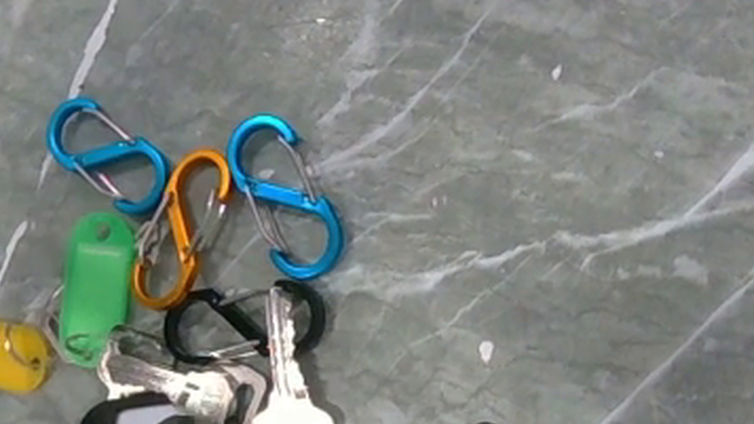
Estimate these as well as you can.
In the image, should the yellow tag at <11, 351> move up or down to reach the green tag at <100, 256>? up
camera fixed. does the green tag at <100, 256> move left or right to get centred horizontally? right
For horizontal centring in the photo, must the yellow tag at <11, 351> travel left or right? right
